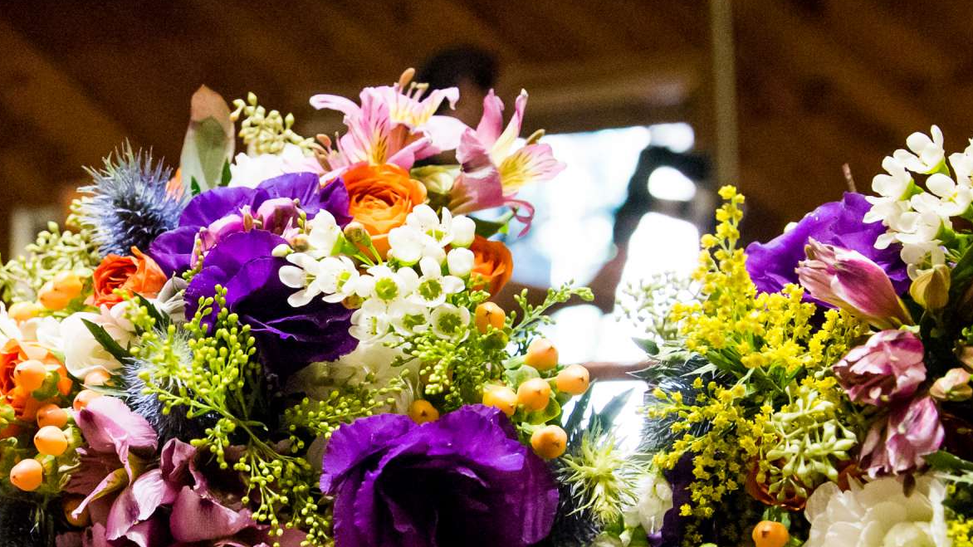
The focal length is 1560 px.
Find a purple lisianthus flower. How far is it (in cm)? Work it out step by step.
Location: (437, 505)
Edges: (320, 474), (545, 535)
Size in pixels = √((545 − 320)² + (535 − 474)²) = 233 px
True size ≈ 7.2 cm
Distance = focal length × true size ÷ size in pixels = 1560 × 7.2 ÷ 233 = 48.2 cm
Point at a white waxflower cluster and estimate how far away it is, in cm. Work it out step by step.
Location: (392, 279)
Edges: (278, 272), (470, 276)
Size in pixels = √((470 − 278)² + (276 − 272)²) = 192 px
True size ≈ 6.1 cm
Distance = focal length × true size ÷ size in pixels = 1560 × 6.1 ÷ 192 = 49.6 cm
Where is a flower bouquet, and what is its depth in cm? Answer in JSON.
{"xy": [261, 420], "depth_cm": 52.6}
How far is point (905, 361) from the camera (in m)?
0.48
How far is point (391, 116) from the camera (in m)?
0.56
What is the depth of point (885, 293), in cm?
49.5
